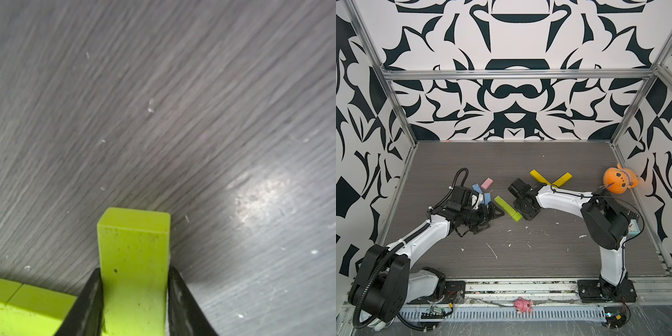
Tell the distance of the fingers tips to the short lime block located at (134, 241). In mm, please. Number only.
33
